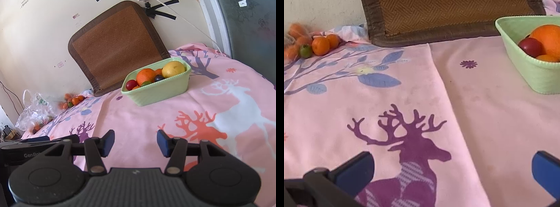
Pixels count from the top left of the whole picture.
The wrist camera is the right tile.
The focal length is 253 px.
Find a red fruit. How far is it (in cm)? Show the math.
Location: (532, 46)
Edges: (523, 38), (540, 55)
Size in the image = sqrt((540 - 523)^2 + (55 - 38)^2) = 24 px
Physical size: about 3.0 cm
Depth = focal length * physical size / size in the image = 253 * 3.0 / 24 = 31.6 cm
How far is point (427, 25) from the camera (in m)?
0.505
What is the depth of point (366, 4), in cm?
48.1
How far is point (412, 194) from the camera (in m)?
0.199
